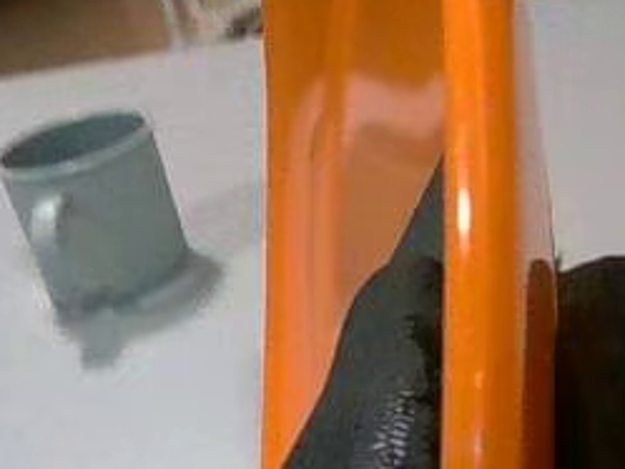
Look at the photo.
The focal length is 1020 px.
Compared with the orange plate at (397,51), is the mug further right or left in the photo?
left
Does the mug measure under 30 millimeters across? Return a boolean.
false
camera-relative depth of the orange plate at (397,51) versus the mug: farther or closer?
closer
